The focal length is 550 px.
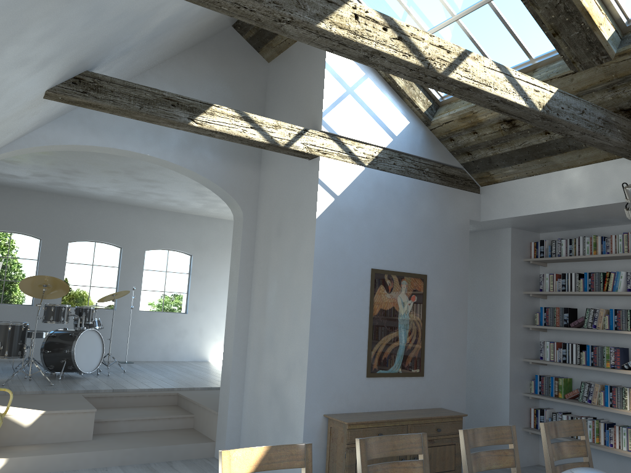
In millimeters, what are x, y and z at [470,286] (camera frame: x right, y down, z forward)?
(1979, 641, 6978)

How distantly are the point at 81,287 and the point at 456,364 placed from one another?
23.5ft

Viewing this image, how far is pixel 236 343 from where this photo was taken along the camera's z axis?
591 centimetres

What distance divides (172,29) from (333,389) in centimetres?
345

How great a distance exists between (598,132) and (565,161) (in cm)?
121

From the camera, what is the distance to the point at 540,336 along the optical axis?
6.66m

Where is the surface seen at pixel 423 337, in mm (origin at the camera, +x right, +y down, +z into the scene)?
(1119, 1042, 5652)

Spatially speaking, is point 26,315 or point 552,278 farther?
point 26,315

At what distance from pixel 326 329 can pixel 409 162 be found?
201cm

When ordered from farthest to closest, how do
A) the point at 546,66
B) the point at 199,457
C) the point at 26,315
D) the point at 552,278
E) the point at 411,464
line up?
the point at 26,315
the point at 552,278
the point at 199,457
the point at 546,66
the point at 411,464

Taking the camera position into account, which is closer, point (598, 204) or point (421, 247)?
point (598, 204)

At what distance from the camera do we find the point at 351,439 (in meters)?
4.68

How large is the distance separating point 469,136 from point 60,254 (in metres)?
7.51

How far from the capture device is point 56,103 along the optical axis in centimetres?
454

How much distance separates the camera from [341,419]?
15.6 feet

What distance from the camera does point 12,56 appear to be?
2892 mm

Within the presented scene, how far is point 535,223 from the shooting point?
618cm

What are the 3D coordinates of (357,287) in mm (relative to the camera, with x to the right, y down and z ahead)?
(401, 490, 5267)

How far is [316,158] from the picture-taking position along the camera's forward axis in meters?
5.22

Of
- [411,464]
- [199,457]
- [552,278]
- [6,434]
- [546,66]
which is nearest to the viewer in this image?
[411,464]

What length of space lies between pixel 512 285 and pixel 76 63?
514 cm

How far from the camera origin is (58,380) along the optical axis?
731 centimetres

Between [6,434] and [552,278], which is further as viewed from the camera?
[552,278]
